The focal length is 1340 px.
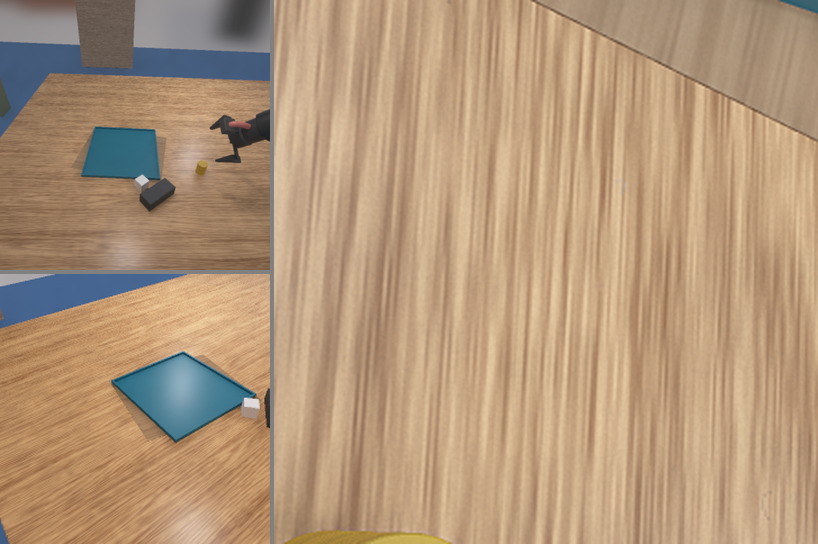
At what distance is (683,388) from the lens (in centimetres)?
29.2

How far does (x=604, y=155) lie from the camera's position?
0.293m

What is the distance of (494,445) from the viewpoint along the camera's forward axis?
0.271 metres

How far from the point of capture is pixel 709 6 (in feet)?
1.018

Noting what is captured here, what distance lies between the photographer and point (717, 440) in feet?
0.966

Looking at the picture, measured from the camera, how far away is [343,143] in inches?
10.52
